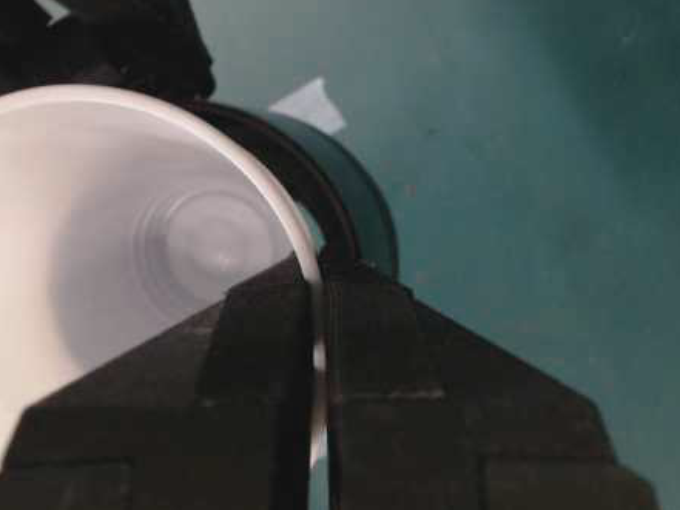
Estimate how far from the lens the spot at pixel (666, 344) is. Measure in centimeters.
roughly 29.8cm

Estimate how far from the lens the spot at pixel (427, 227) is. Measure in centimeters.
roughly 31.1cm

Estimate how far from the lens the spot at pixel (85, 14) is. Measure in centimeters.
roughly 15.6cm

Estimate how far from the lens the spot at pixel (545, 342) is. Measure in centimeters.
roughly 30.4cm

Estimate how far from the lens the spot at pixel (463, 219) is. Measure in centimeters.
roughly 30.9cm

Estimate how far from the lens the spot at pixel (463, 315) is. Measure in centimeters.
roughly 30.9cm

